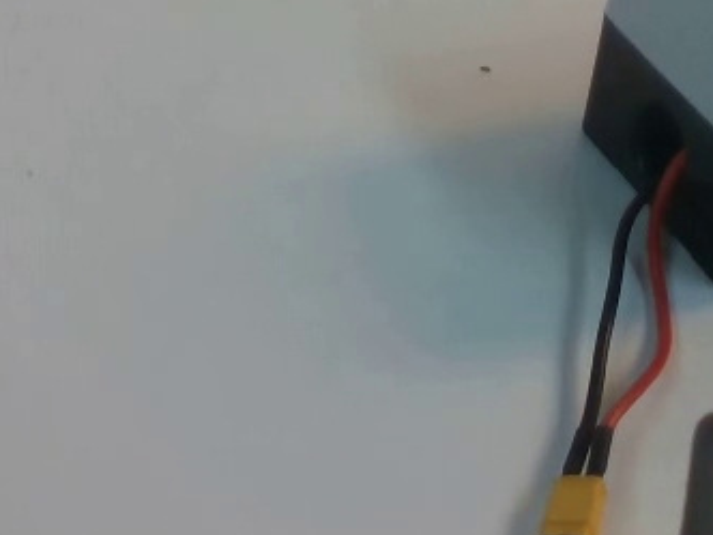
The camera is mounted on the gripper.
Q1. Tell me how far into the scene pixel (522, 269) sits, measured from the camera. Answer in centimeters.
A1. Roughly 31.2 centimeters

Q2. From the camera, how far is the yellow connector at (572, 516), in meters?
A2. Roughly 0.258 meters

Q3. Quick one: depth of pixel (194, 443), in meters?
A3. Roughly 0.273 meters

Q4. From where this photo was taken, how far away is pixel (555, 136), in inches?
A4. Roughly 13.7 inches

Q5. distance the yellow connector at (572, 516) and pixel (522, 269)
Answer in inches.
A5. Roughly 2.9 inches

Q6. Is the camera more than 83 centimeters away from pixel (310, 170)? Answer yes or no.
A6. No

